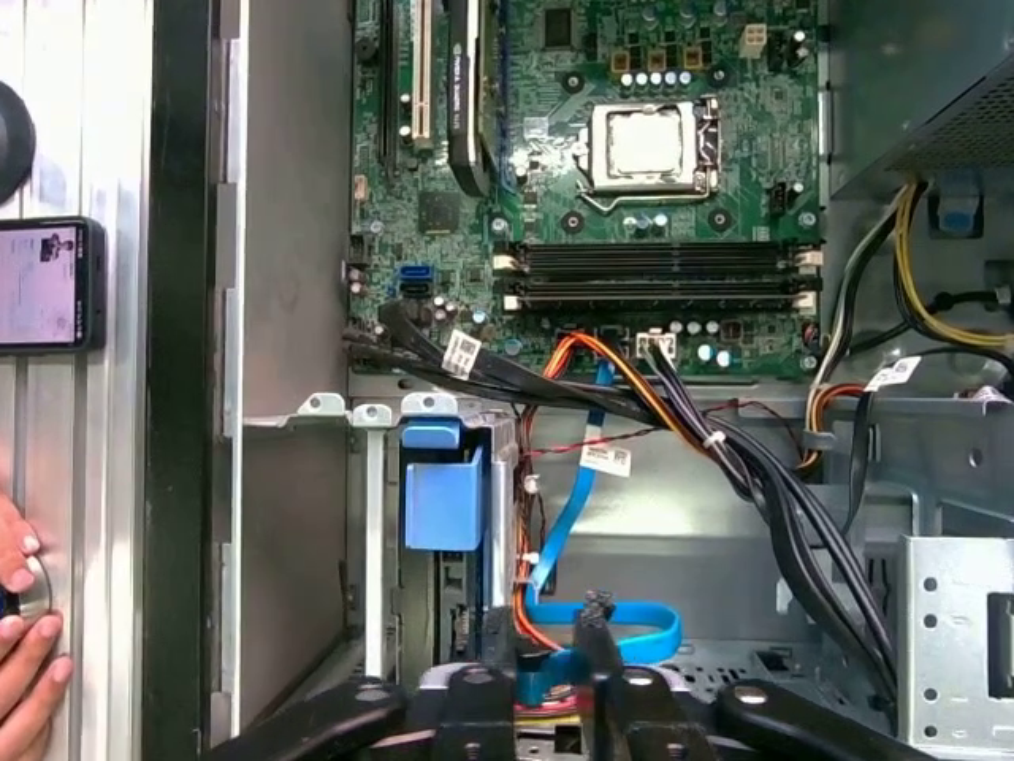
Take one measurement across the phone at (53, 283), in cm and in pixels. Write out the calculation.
Physical size ≈ 7.8 cm
Endpoints: (53, 217), (53, 351)
Size in the image = 351 - 217 = 134 px
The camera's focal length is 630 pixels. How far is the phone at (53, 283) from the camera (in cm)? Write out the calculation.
Depth = focal length * physical size / size in the image = 630 * 7.8 / 134 = 36.7 cm
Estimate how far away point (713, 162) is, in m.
0.318
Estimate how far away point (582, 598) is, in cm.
34.0
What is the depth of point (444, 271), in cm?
33.1
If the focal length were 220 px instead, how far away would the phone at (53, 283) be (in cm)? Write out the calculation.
Depth = focal length * physical size / size in the image = 220 * 7.8 / 134 = 12.8 cm
